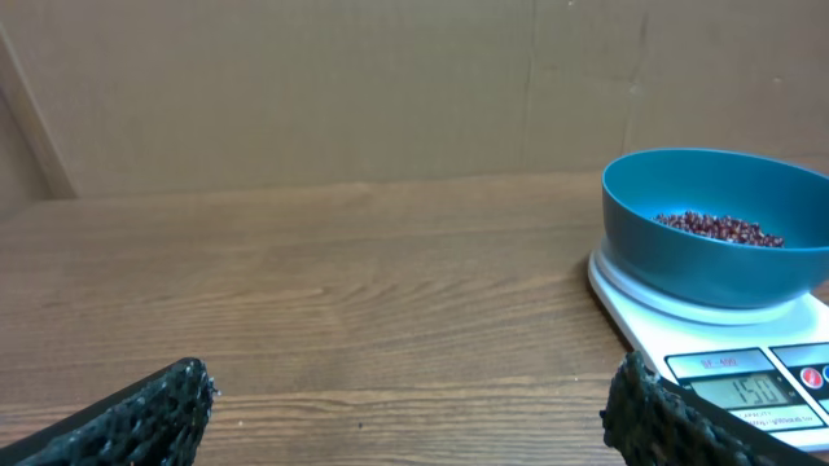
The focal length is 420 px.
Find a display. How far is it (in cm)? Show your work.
Location: (749, 390)
Endpoints: (739, 376), (741, 407)
Apparent size = √((741 - 739)² + (407 - 376)²) = 31 px
True size ≈ 2.0 cm
Depth = focal length × true size / apparent size = 420 × 2.0 / 31 = 27.1 cm
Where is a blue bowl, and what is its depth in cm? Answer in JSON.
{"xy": [720, 273], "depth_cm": 26.6}
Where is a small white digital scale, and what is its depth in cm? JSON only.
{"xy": [746, 356], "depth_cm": 28.0}
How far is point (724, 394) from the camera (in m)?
0.261
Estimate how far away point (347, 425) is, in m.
0.275
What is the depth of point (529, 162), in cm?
61.6
